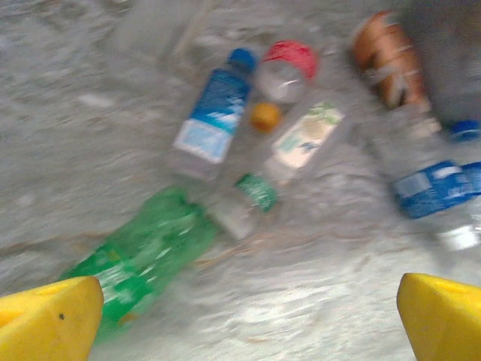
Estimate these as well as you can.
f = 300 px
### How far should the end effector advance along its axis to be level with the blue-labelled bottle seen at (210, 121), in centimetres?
18.5 cm

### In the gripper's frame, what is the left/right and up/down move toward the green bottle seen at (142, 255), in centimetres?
7.3 cm left; 6.3 cm down

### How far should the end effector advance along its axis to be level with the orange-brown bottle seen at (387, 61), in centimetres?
31.6 cm

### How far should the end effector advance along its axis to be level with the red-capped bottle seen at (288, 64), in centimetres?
25.1 cm

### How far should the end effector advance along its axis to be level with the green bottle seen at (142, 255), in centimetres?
9.2 cm

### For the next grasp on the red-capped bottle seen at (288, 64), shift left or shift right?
right

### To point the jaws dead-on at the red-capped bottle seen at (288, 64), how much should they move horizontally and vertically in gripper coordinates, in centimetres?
4.1 cm right; 5.0 cm up

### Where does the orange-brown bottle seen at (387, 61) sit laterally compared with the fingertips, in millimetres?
169 mm right

